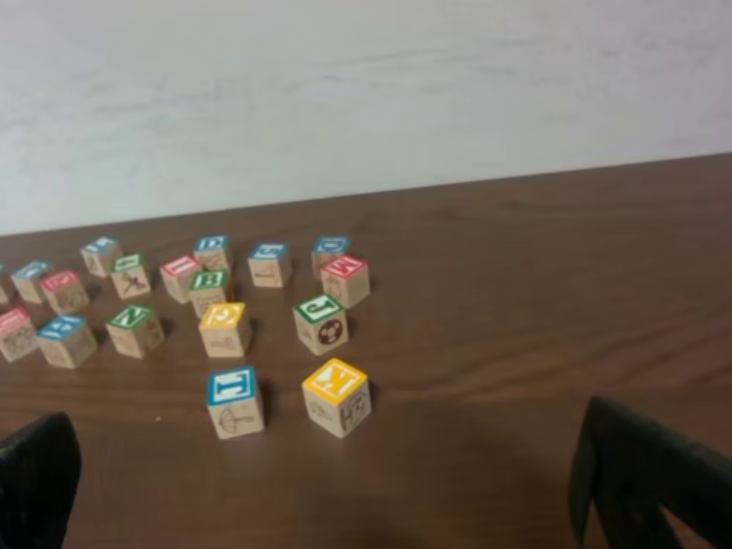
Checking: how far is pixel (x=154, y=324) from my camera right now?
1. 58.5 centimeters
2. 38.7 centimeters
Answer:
2
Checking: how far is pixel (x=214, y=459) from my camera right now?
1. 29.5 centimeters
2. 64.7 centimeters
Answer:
1
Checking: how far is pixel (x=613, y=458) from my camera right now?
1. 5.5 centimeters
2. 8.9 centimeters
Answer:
2
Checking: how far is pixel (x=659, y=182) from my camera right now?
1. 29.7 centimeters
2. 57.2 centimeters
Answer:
2
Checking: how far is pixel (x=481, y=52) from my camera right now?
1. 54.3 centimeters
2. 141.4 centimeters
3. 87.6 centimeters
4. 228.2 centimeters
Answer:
1
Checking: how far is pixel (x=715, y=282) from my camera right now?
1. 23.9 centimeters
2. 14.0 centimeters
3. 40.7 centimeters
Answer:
3
